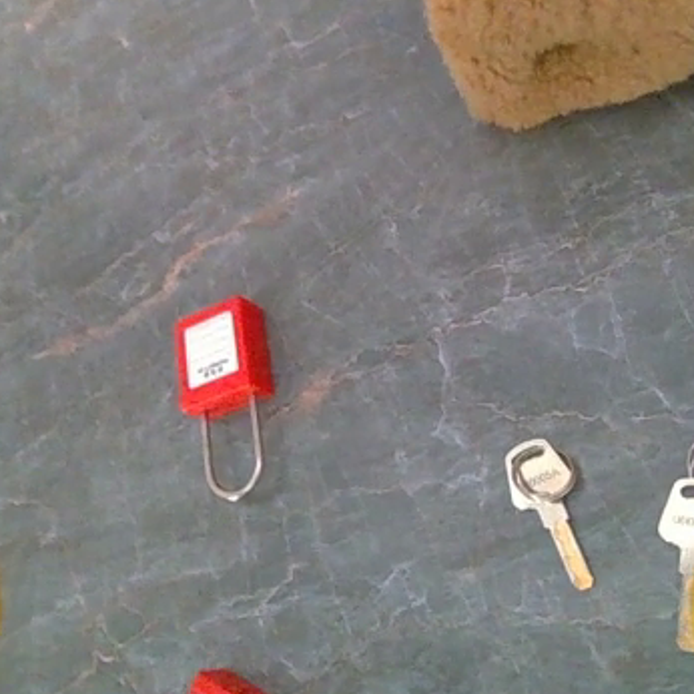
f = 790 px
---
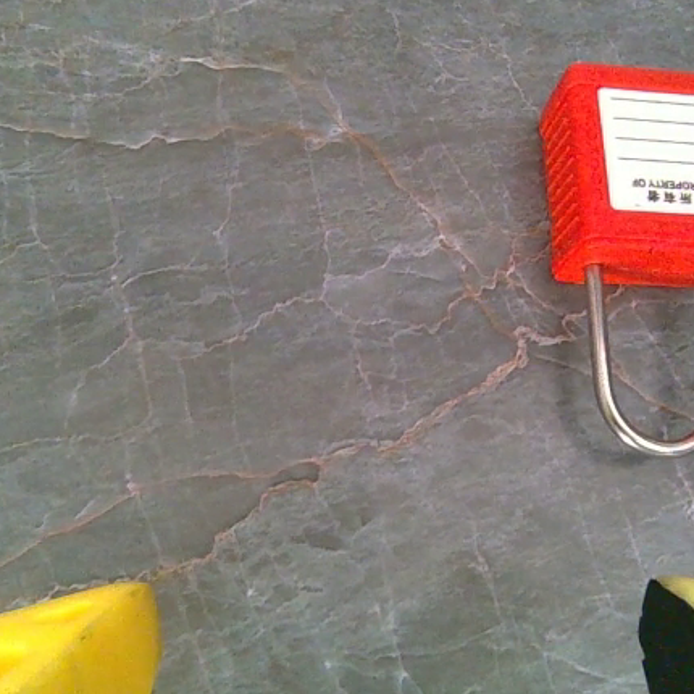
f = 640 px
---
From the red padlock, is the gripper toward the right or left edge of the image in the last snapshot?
left

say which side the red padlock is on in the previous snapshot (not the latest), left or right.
left

